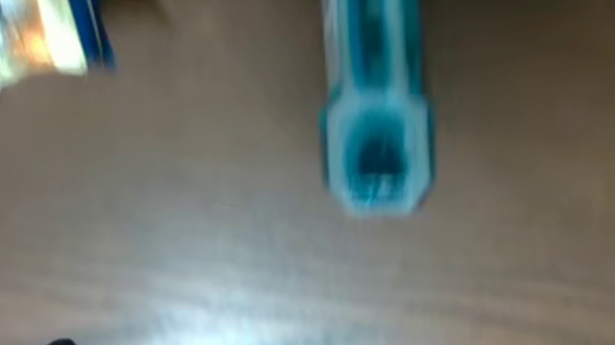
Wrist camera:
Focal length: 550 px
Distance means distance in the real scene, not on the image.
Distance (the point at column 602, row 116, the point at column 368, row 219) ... 0.108 m
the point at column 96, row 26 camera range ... 0.190 m
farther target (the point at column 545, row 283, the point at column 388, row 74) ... The point at column 545, row 283
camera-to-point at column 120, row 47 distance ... 0.231 m
